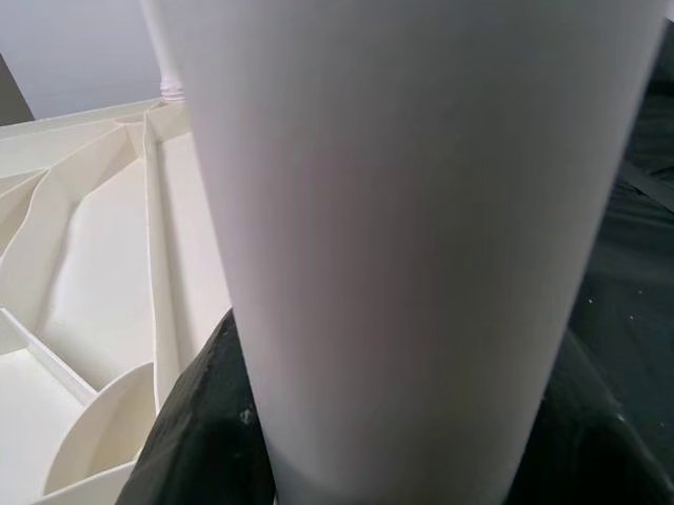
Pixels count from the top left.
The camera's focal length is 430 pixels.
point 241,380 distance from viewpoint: 6 cm.
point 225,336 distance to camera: 7 cm.
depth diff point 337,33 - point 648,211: -24 cm.
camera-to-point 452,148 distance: 5 cm.
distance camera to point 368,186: 5 cm.
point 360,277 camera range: 5 cm.
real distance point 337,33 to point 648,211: 32 cm.
